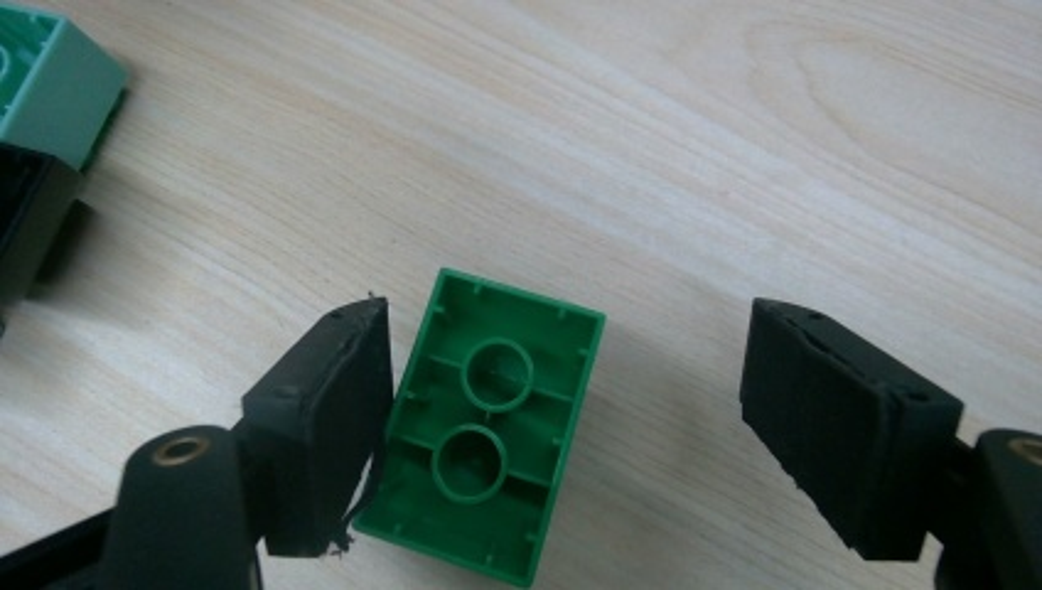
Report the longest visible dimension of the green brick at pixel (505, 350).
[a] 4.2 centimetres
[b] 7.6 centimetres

[a]

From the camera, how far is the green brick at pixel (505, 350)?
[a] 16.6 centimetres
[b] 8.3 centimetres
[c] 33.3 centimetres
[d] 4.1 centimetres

[b]

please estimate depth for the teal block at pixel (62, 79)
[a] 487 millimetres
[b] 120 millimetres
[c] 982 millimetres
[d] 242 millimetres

[b]

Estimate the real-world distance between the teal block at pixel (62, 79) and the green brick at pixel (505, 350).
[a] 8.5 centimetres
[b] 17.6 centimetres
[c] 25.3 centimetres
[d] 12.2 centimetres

[d]

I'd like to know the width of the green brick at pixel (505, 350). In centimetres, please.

2.7 centimetres

